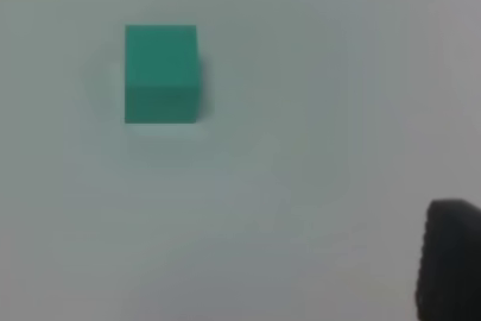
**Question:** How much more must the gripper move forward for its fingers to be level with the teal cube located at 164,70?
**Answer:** 10.0 in

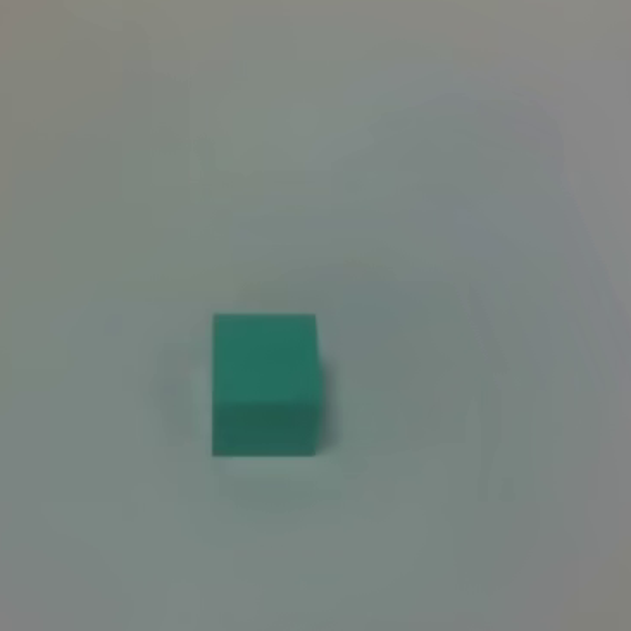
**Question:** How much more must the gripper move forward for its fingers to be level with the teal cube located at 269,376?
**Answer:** 10.1 in

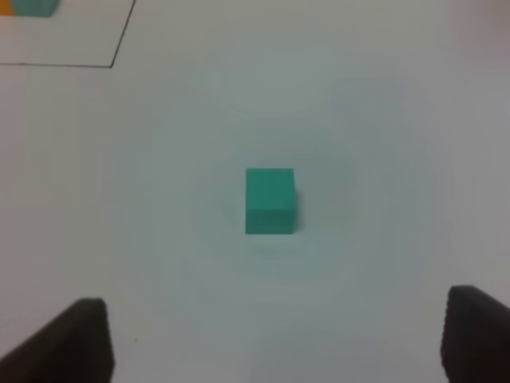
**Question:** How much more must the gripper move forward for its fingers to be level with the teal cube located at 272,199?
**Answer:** 10.0 in

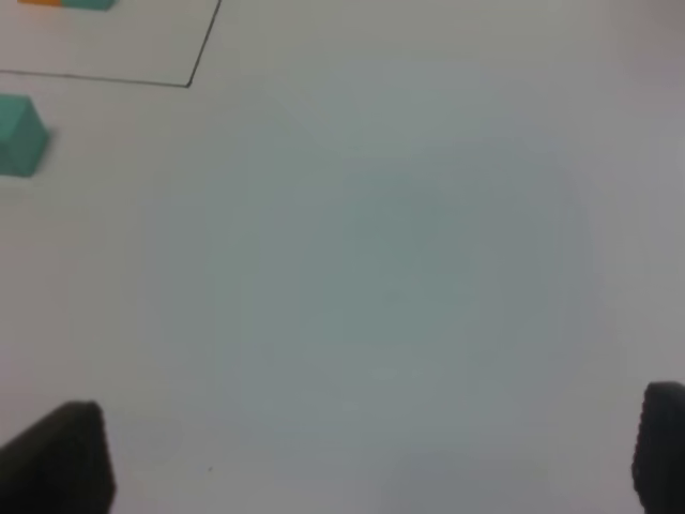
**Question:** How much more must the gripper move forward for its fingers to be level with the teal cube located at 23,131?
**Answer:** 14.1 in

